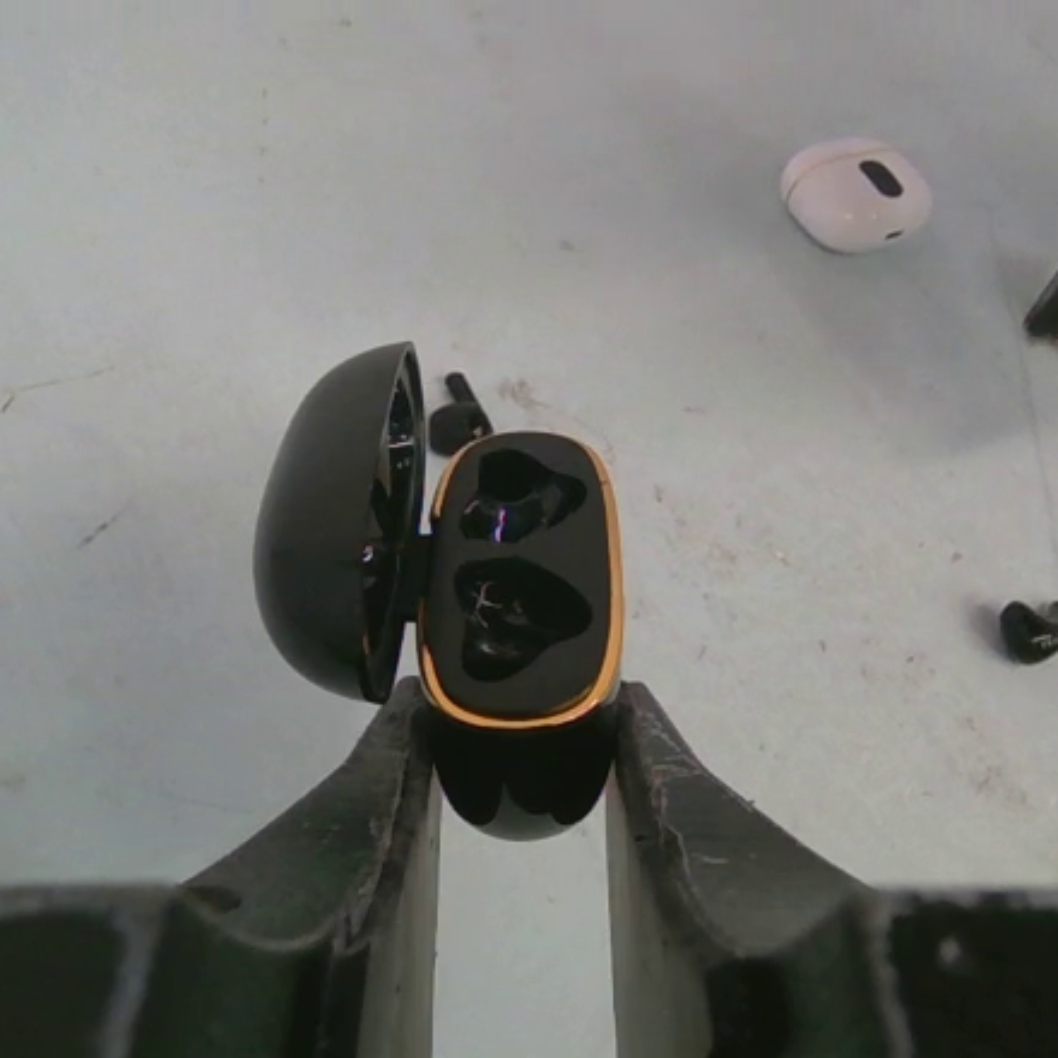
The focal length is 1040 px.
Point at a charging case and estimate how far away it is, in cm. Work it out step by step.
Pixel: (506, 578)
Edges: (268, 485), (616, 685)
Span in pixels = √((616 - 268)² + (685 - 485)²) = 401 px
Real span ≈ 4.1 cm
Depth = focal length × real span / span in pixels = 1040 × 4.1 / 401 = 10.6 cm
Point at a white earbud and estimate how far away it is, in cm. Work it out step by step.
Pixel: (854, 191)
Edges: (830, 142), (882, 245)
Span in pixels = √((882 - 830)² + (245 - 142)²) = 115 px
Real span ≈ 4.3 cm
Depth = focal length × real span / span in pixels = 1040 × 4.3 / 115 = 38.9 cm
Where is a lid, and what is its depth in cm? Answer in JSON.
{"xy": [345, 494], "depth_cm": 10.5}
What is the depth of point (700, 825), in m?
0.093
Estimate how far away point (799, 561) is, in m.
0.296
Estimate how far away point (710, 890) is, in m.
0.077
